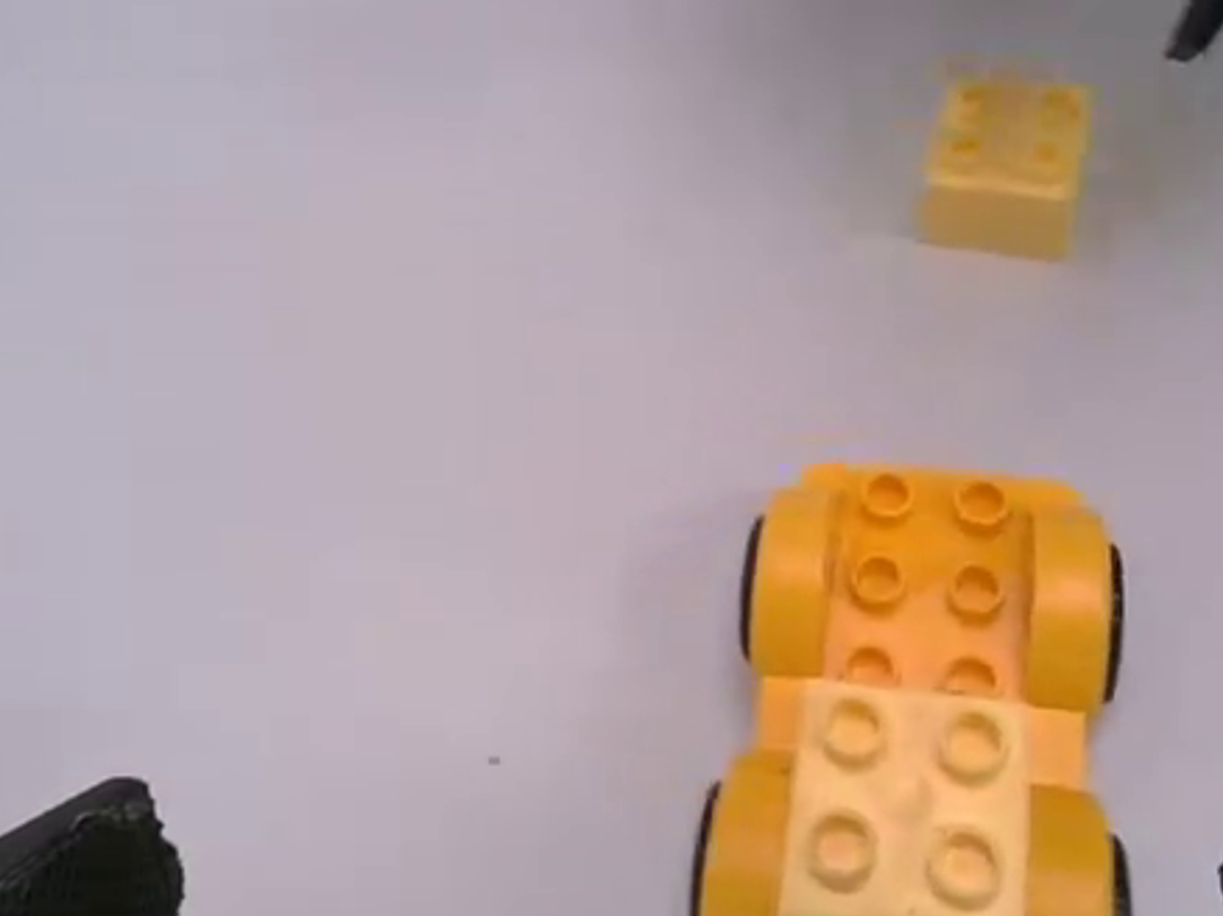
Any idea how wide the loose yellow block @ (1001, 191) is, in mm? 32 millimeters
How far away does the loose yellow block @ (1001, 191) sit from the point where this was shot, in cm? 22.8 centimeters
